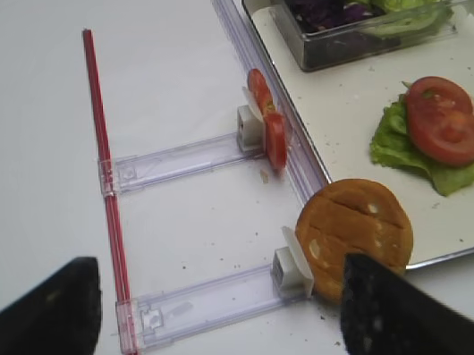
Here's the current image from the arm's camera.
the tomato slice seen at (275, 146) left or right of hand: right
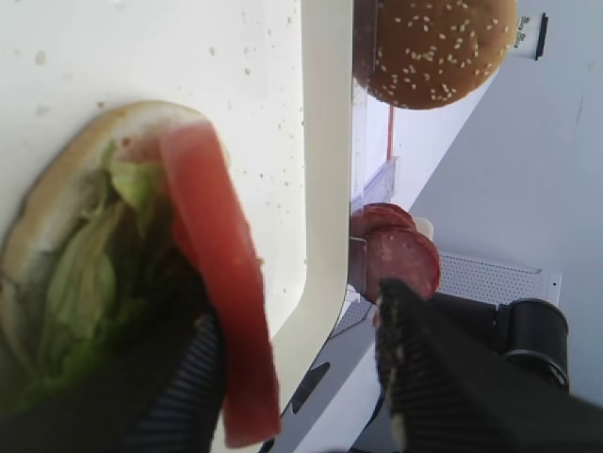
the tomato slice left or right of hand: left
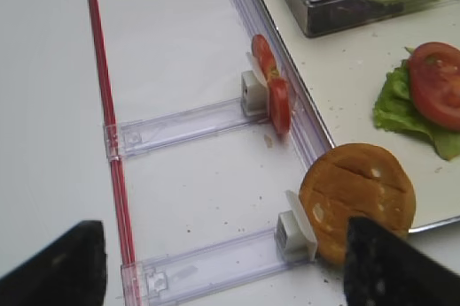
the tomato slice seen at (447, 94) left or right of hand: right
